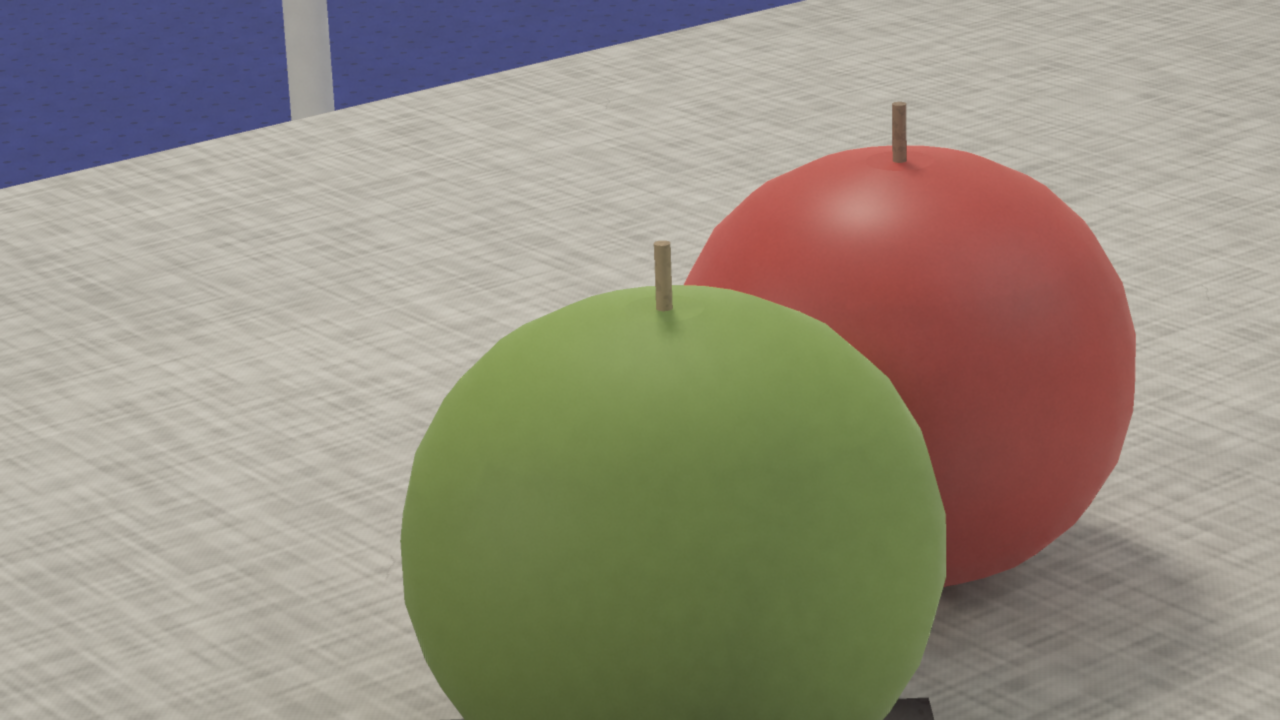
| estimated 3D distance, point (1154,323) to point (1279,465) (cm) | 8.3 |
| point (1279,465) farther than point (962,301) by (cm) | 8.9 |
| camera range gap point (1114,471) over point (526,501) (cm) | 16.0 |
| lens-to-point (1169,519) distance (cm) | 58.3 |
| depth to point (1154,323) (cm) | 68.2 |
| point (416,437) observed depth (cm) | 63.5 |
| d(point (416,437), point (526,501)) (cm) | 19.2 |
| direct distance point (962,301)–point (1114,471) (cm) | 10.1 |
